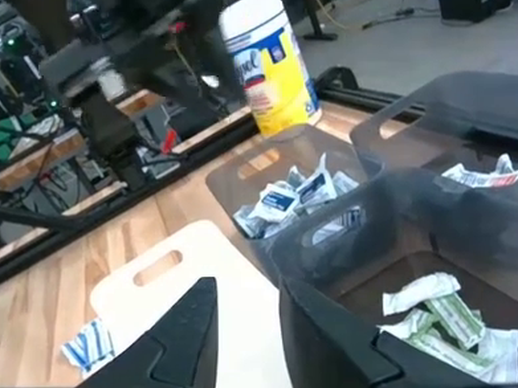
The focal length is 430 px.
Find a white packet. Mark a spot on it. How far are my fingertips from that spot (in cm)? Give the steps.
Where the fingertips would meet: at (257, 300), depth ≈ 10.9 cm
White packet: at (437, 284), depth ≈ 31.9 cm
Ahead = object depth − fingertip depth = 31.9 − 10.9 = 21.0 cm
Right of the fingertips ≈ 15.4 cm
Down from the fingertips ≈ 2.4 cm
Distance = √(ahead² + right² + down²) = √(21.0² + 15.4² + 2.4²) = 26.2 cm
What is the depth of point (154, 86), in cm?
31.3
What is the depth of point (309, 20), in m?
4.871
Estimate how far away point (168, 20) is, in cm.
30.1
